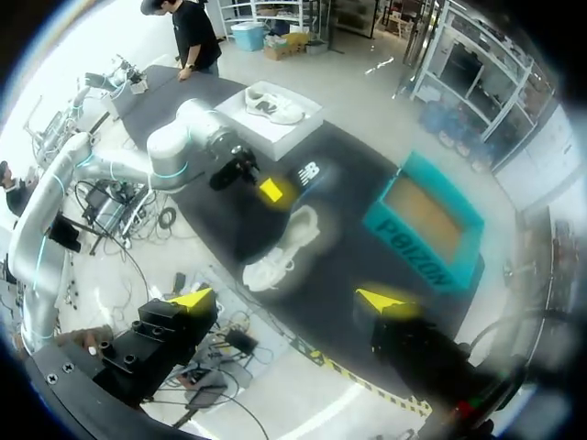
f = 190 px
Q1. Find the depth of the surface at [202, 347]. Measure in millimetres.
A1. Depth: 986mm.

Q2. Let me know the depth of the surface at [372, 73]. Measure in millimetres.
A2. Around 2156mm.

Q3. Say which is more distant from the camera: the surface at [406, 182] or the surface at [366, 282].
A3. I think the surface at [406, 182].

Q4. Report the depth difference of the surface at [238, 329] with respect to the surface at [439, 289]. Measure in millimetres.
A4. The surface at [238, 329] sits 604mm further back.

